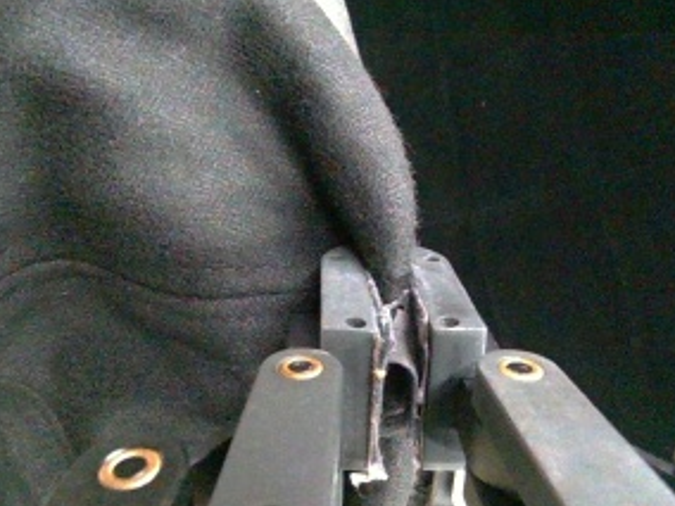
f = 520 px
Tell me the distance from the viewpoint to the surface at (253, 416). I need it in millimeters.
approx. 64 millimeters
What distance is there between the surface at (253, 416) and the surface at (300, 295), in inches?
approx. 2.1 inches
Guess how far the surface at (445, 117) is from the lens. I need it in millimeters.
approx. 1371 millimeters
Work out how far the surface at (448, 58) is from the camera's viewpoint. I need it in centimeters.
approx. 133.6 centimeters
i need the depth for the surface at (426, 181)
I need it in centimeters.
approx. 144.5 centimeters
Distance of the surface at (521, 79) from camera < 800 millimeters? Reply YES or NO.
NO
